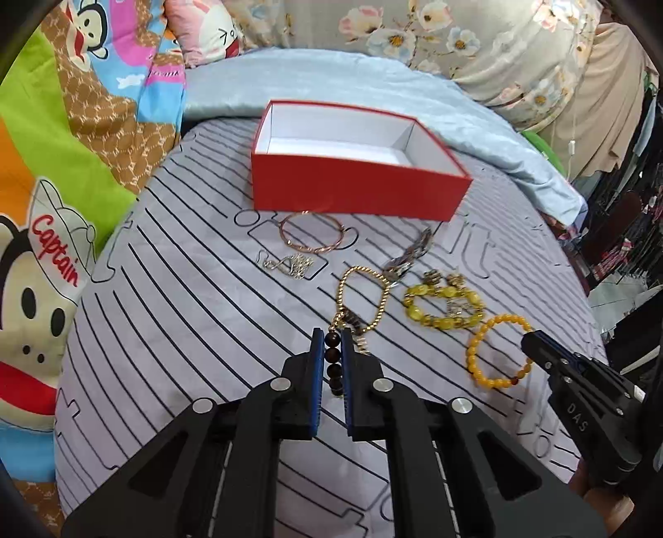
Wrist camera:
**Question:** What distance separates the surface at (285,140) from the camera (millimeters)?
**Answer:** Approximately 346 mm.

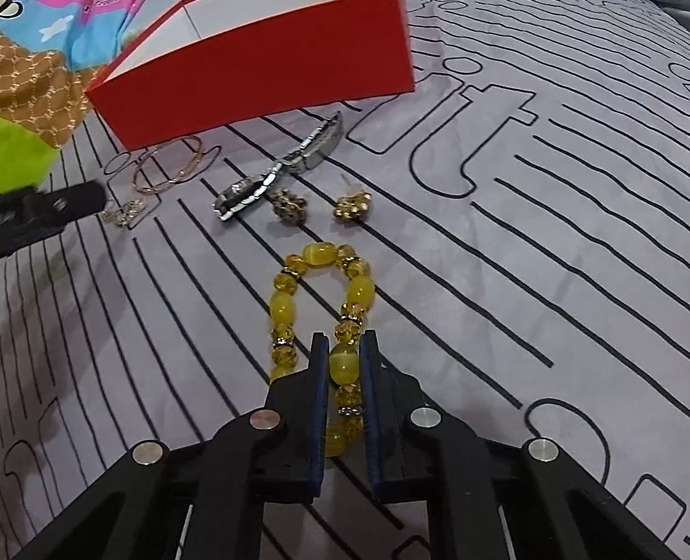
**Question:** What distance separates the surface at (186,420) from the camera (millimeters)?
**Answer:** Approximately 141 mm.

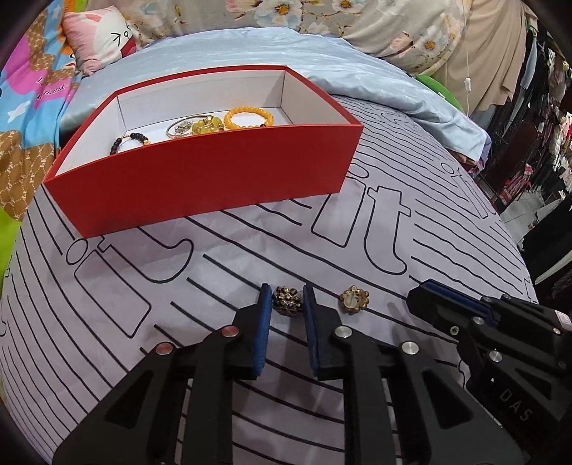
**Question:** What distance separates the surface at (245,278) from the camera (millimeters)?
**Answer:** Approximately 132 mm.

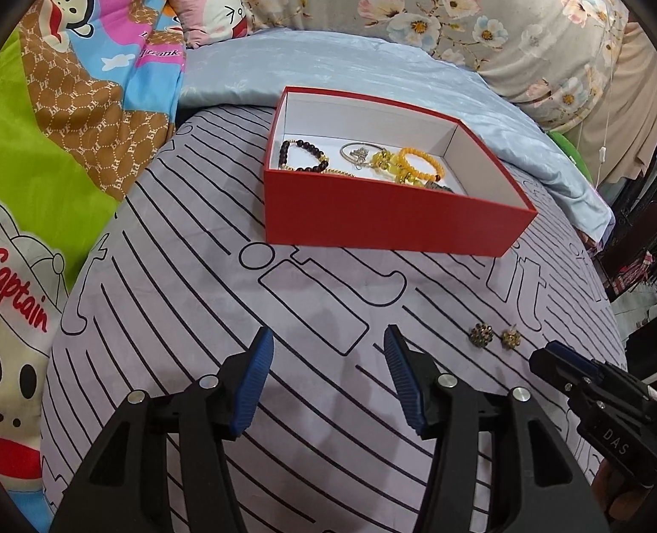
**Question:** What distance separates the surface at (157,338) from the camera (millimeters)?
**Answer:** Approximately 134 mm.

